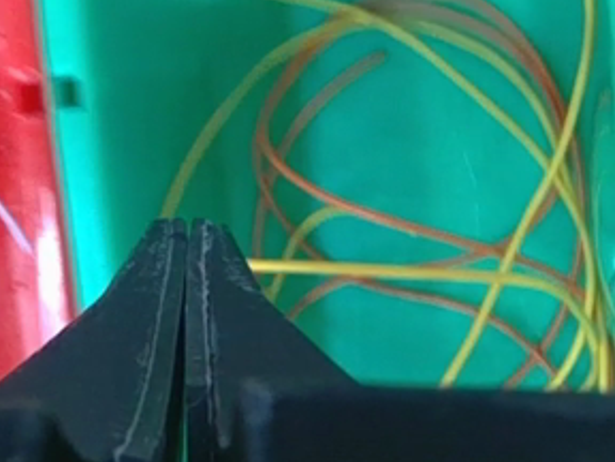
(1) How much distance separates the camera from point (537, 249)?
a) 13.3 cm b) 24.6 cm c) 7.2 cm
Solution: b
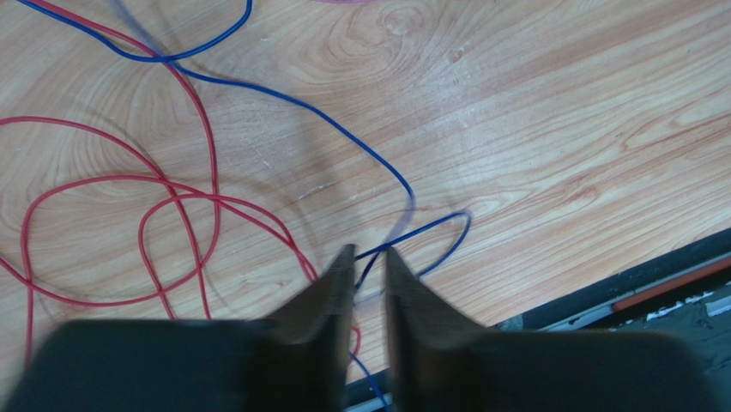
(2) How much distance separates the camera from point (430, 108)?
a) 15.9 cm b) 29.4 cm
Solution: a
